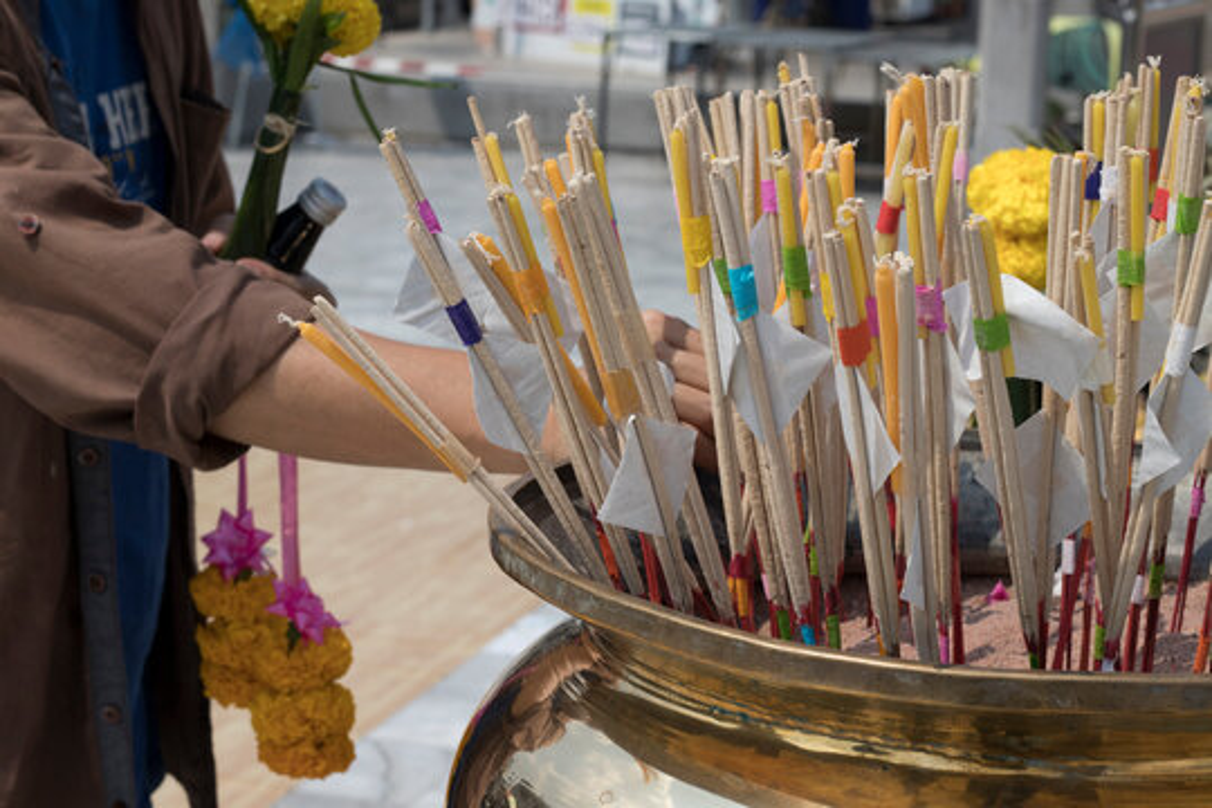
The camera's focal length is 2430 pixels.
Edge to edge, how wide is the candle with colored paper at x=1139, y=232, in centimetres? 0.7 cm
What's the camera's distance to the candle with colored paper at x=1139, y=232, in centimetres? 157.6 cm
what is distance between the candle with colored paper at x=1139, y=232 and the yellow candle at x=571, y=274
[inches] 15.1 in
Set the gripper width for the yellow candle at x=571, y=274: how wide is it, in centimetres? 0.8 cm
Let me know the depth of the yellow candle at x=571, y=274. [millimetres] 1674 mm
